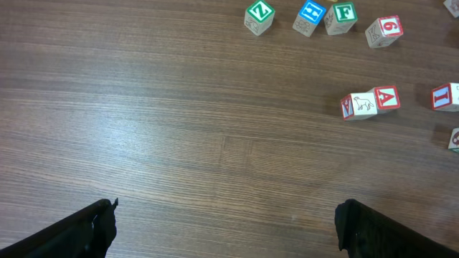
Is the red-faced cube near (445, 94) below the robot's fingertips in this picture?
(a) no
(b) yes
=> a
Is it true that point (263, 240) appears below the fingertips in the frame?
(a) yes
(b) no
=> a
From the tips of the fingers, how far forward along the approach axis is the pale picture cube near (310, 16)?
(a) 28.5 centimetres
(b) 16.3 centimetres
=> a
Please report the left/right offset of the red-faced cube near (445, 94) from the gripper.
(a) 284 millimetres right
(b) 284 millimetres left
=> a
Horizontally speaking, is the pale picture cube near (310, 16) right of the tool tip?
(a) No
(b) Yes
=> b
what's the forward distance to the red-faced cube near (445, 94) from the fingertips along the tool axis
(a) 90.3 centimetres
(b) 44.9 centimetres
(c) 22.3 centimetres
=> c
